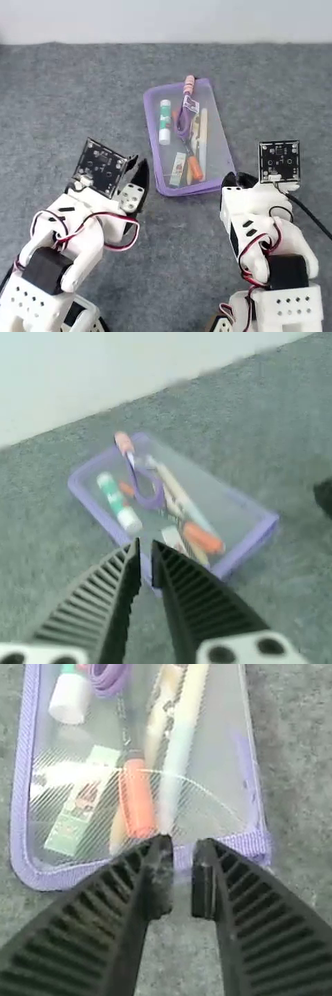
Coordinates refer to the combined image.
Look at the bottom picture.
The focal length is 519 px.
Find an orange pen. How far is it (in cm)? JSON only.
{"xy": [134, 807], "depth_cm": 24.5}
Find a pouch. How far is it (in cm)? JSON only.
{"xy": [227, 708], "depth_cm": 29.9}
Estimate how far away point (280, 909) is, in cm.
10.5
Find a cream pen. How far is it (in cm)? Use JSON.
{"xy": [184, 718], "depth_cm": 29.6}
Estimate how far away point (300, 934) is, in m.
0.097
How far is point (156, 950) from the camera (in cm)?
23.1
